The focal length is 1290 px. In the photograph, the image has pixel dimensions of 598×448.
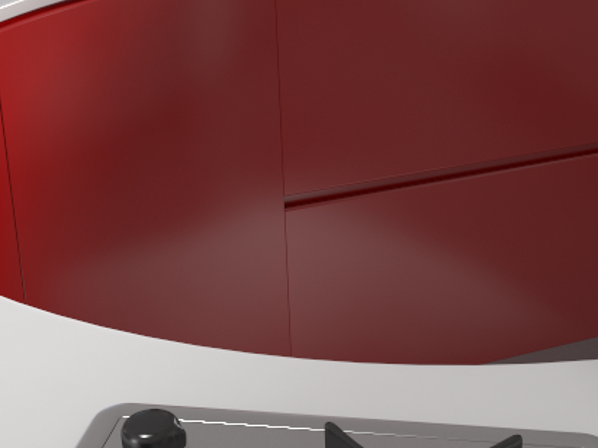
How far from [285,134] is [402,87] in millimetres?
202

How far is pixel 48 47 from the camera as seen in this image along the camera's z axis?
1.70 meters

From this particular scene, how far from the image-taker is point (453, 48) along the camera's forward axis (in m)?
2.02

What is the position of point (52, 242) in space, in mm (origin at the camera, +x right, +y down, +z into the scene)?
(-333, 24, 1792)

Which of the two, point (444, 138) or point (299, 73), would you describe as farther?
point (444, 138)

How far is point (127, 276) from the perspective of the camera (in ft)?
6.31

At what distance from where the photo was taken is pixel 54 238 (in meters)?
1.79

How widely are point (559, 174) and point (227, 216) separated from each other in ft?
1.93

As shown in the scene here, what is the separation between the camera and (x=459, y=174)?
213cm

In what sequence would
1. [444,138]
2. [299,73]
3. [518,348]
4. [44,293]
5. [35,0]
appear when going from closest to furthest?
[35,0]
[44,293]
[299,73]
[444,138]
[518,348]

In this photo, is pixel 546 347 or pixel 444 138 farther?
pixel 546 347

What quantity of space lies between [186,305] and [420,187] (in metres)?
0.42

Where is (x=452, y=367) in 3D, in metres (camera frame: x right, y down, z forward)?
(0.10, 0.09, 0.81)

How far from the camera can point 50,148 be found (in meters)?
1.75

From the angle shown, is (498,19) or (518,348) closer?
(498,19)

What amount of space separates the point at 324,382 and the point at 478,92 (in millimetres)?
1324

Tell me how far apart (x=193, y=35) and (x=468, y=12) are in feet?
1.46

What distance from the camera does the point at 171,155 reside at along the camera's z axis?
191 centimetres

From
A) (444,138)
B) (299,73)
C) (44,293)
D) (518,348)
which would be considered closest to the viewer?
(44,293)

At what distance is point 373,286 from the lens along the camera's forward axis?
7.05 ft

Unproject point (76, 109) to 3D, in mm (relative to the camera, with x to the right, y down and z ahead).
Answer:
(-300, -156, 1767)

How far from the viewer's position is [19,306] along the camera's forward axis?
910 mm

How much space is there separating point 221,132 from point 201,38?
153mm
